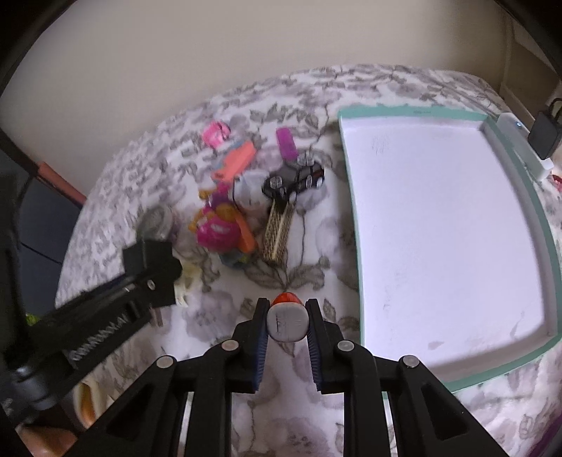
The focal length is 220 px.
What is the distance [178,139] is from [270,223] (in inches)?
14.39

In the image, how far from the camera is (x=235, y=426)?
0.504 feet

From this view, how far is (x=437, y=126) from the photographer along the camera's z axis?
7.98 inches

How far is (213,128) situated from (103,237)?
0.348 metres

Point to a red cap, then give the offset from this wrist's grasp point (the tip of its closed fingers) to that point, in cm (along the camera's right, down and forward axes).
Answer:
(287,321), offset (0.0, -0.2, -3.3)

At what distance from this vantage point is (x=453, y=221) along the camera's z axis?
0.527 feet

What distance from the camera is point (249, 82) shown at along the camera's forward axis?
0.404 m

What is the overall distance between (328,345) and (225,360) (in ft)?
0.131

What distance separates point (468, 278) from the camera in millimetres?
138

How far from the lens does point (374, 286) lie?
6.61 inches

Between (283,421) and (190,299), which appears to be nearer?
(283,421)

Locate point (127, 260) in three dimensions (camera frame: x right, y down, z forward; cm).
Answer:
(-12.4, 1.0, 13.7)

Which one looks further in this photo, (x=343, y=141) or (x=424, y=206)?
(x=343, y=141)

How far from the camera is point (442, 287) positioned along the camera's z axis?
0.480 ft

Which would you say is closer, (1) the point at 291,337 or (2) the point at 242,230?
(1) the point at 291,337

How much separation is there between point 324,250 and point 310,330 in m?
0.112

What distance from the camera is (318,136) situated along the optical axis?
25.8 cm

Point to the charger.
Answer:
[546, 136]

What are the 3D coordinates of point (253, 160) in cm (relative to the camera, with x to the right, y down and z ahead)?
(-4.3, -11.9, 27.7)
